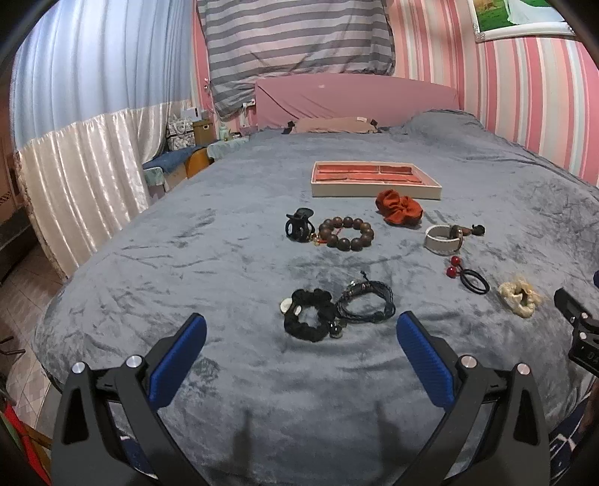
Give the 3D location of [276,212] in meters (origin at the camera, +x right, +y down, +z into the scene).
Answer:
(-0.051, -0.069, 0.480)

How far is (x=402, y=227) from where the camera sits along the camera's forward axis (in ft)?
1.285

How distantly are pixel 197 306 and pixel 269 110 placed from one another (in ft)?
6.887

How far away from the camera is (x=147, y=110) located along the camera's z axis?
141.5 centimetres

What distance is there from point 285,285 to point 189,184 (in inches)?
25.73

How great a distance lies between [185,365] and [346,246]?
0.987 feet

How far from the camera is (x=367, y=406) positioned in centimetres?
15.6

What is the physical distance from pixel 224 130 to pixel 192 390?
2415mm

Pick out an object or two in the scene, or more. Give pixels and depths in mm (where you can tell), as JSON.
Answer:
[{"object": "bed", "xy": [262, 393], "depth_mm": 176}, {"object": "headboard", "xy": [355, 97], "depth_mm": 1740}, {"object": "empty pink compartment tray", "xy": [374, 180]}, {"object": "grey plush bedspread", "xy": [224, 262], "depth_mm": 349}]

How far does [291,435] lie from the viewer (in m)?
0.141

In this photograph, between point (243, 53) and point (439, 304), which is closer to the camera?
point (439, 304)

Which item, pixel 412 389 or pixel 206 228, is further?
pixel 206 228

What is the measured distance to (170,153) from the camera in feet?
5.587

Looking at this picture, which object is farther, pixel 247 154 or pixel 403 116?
pixel 403 116

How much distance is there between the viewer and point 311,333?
0.221 m

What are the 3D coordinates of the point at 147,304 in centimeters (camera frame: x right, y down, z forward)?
(-22.1, 8.5, 27.2)

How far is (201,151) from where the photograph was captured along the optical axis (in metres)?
1.868

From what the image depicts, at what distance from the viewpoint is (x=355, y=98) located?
174.3 cm
